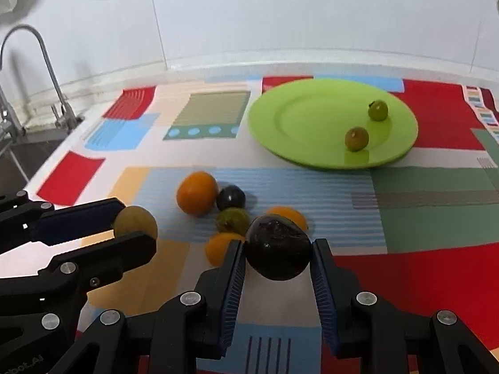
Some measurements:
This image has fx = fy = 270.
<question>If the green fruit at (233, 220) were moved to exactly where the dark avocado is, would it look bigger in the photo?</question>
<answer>yes</answer>
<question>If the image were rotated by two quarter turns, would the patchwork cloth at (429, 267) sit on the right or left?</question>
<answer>left</answer>
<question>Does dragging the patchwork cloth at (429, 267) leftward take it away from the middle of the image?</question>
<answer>no</answer>
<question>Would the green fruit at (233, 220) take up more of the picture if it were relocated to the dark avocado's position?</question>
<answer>yes</answer>
